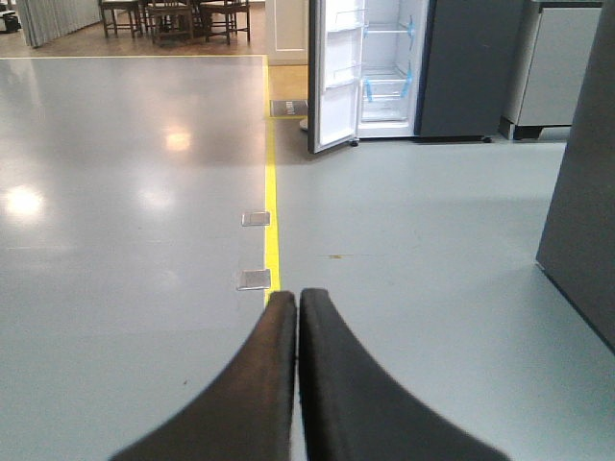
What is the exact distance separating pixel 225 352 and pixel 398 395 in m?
1.333

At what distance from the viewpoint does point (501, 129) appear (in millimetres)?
2981

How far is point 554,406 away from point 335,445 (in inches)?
52.80

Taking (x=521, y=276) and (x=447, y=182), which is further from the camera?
(x=447, y=182)

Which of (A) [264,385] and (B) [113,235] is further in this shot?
(B) [113,235]

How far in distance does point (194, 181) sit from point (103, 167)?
1.834 feet

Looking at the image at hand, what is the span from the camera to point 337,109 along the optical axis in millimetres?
2575

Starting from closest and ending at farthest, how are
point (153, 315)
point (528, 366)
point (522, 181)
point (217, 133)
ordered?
point (528, 366) → point (153, 315) → point (522, 181) → point (217, 133)

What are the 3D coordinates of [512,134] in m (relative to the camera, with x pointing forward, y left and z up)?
(2.874, -1.301, 0.454)

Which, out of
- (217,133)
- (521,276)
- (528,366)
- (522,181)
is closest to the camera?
(528,366)

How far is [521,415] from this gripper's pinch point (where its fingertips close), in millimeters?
1244

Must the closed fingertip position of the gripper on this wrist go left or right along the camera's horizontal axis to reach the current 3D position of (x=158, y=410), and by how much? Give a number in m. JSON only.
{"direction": "left", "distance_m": 0.339}

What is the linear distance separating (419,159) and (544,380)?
1.533 metres

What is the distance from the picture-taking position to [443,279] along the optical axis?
1626mm

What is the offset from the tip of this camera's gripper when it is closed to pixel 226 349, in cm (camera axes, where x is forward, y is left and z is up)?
(123.3, 19.9, -36.5)

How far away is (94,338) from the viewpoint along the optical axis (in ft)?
4.606

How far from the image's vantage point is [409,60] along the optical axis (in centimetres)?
277.6

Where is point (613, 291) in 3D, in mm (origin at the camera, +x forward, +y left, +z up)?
(1324, -879, -225)

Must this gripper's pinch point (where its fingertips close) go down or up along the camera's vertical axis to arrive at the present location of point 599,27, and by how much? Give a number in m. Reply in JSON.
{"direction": "up", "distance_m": 0.541}

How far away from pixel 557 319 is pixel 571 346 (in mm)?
116

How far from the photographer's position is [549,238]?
5.352 feet

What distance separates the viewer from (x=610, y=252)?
1331 mm

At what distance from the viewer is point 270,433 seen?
0.202 ft

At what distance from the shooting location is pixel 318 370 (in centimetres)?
8.6

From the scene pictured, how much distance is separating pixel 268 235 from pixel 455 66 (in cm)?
151.3

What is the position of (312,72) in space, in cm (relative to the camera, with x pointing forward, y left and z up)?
(237.9, -8.2, 69.1)

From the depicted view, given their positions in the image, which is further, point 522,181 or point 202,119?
point 202,119
